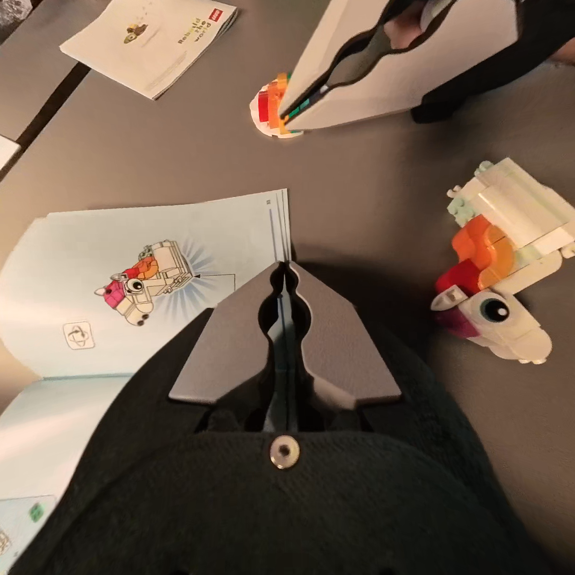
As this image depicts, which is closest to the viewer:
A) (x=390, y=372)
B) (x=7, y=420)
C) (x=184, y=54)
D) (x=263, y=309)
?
(x=390, y=372)

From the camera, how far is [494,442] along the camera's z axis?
0.115 m

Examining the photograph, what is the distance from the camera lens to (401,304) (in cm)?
14.0

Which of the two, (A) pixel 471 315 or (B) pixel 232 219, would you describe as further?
(B) pixel 232 219

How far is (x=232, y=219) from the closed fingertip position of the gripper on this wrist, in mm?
54

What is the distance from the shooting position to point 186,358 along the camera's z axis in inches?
2.94

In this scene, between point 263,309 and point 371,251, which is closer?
point 263,309

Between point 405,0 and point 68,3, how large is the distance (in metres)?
0.453

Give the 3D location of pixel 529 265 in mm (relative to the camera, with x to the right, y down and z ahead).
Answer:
(113, -10, 113)

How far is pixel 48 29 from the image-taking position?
0.976 feet

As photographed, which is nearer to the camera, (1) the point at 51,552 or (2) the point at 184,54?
(1) the point at 51,552

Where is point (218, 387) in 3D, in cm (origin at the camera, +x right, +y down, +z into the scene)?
(-1.9, 2.8, 6.7)

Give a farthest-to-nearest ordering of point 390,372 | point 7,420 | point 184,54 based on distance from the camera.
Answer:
point 184,54 > point 7,420 > point 390,372

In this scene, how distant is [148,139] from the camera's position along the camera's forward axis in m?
0.213

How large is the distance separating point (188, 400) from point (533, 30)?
7.57 inches

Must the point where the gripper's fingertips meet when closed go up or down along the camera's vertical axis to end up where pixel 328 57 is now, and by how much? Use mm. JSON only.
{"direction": "up", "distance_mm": 86}

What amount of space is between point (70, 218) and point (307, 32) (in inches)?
10.19

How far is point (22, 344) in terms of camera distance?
148 millimetres

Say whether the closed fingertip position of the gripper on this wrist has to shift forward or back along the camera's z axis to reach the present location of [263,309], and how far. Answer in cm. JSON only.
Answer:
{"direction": "back", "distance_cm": 5.6}

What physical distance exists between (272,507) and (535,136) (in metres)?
0.240

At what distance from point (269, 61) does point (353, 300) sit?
229mm

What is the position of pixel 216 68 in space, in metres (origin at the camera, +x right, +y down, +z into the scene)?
(-0.067, -0.206, 0.227)

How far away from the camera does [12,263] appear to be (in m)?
0.157

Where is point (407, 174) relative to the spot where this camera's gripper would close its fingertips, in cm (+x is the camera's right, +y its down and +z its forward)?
(8.1, -6.2, 1.1)

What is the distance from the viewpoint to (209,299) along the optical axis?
0.148m

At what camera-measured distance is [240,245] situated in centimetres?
16.2

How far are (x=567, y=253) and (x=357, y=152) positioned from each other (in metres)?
0.130
